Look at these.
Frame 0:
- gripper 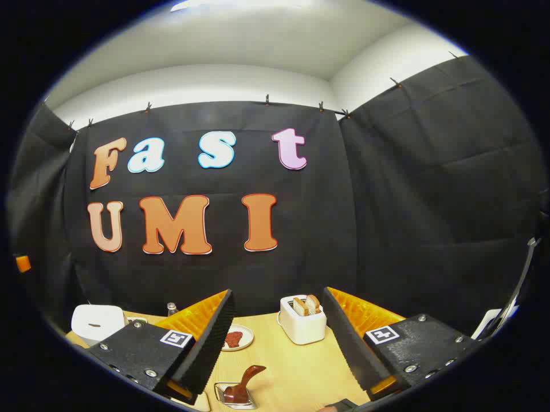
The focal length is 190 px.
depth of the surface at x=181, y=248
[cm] around 75.5 centimeters
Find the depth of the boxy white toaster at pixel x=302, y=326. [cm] around 45.5 centimeters
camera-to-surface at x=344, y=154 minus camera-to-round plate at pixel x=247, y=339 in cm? around 50.8 centimeters
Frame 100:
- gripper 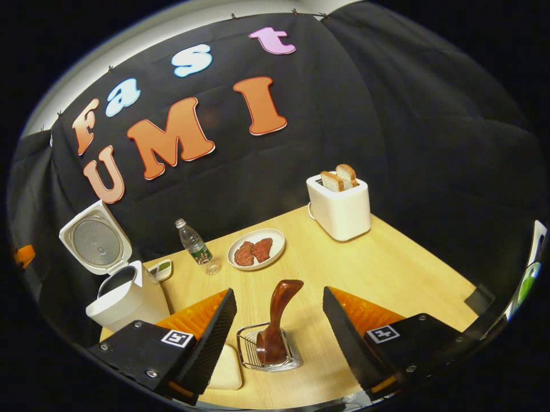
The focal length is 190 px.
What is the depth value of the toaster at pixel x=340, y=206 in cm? around 43.7 centimeters
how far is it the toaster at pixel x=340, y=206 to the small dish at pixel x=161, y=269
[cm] around 73.5 centimeters
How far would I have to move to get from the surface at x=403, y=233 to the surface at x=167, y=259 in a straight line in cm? around 119.0 centimeters
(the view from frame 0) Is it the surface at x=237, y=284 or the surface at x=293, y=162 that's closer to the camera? the surface at x=237, y=284
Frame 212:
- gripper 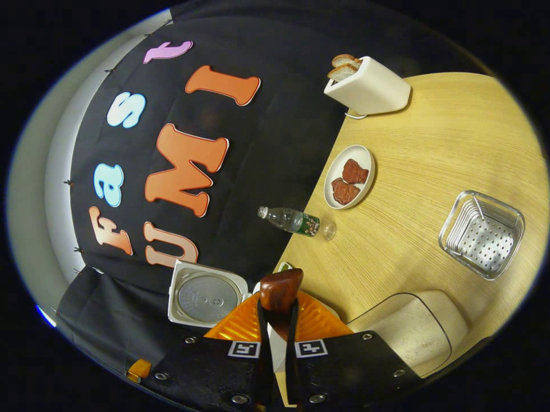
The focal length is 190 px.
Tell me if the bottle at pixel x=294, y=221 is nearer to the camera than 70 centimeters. yes
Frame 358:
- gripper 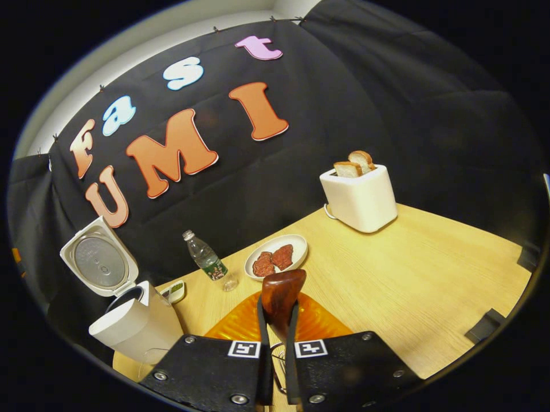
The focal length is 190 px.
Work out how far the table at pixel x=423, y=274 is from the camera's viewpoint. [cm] around 22.5 centimeters
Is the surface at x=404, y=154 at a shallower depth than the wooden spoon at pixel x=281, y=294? no
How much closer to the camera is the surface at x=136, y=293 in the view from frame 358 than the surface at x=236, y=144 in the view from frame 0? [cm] 54.8 centimeters
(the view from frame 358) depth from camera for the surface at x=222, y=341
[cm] around 6.0 centimeters
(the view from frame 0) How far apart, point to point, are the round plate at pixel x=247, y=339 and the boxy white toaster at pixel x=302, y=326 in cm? around 24.6 centimeters
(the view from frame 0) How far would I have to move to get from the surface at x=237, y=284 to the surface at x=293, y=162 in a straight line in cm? around 76.0 centimeters
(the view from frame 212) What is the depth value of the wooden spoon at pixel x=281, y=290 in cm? around 9.3 centimeters
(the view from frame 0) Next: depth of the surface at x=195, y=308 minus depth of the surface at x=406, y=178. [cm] around -59.3 centimeters
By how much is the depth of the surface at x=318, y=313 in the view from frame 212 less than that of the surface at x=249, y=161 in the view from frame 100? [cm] 65.3 centimeters
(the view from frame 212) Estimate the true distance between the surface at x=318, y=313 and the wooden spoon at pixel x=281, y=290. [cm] around 2.7 centimeters
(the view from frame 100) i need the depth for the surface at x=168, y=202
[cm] around 74.0 centimeters
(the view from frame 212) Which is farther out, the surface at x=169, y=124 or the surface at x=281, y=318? the surface at x=169, y=124
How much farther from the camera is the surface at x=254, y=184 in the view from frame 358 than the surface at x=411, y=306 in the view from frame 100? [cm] 50.4 centimeters
